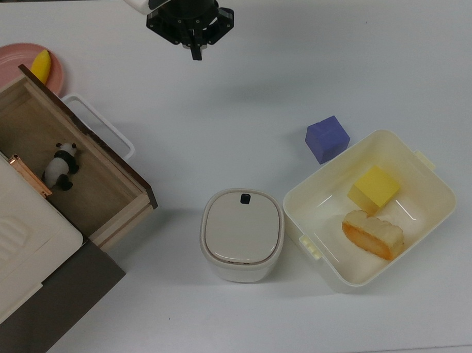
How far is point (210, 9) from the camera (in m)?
0.63
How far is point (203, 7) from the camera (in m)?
0.60
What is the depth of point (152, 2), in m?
0.53
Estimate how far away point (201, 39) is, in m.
0.69
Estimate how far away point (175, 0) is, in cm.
58.0
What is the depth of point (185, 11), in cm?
59.7
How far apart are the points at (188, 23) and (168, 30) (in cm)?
3.9
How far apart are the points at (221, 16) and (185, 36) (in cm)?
6.3
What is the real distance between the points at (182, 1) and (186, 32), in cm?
8.7
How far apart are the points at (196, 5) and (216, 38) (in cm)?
9.7
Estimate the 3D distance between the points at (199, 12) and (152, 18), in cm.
8.9
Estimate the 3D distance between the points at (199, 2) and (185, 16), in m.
0.03
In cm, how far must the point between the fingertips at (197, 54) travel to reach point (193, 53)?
2.2
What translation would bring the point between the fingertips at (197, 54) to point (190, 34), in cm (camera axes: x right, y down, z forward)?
-0.4, -1.9, -4.2
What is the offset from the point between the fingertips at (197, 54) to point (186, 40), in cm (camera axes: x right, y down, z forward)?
-1.0, -0.7, -5.2
